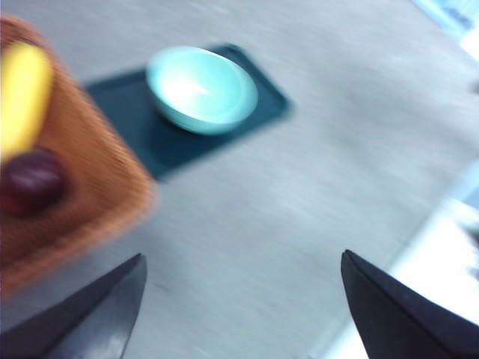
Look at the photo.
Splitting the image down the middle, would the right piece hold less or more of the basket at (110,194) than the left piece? less
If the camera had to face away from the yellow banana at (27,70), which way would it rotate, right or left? right
